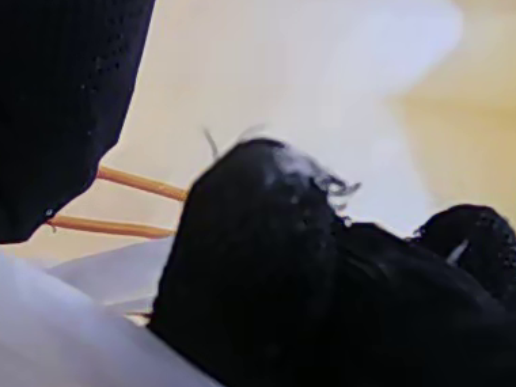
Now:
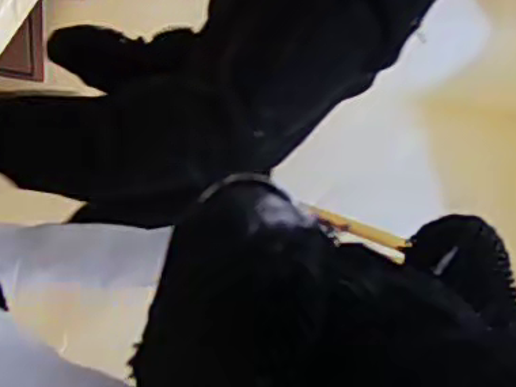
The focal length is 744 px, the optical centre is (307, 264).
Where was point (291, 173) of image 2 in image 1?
hidden
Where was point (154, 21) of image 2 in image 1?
hidden
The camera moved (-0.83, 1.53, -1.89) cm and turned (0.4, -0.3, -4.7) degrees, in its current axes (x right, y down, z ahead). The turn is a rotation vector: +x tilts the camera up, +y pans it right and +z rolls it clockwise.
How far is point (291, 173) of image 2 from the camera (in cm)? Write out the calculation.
Same point in image 1: hidden, so can't triangulate
Estimated depth: about 53.5 cm
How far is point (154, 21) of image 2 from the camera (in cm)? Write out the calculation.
Same point in image 1: hidden, so can't triangulate
Estimated depth: about 62.6 cm
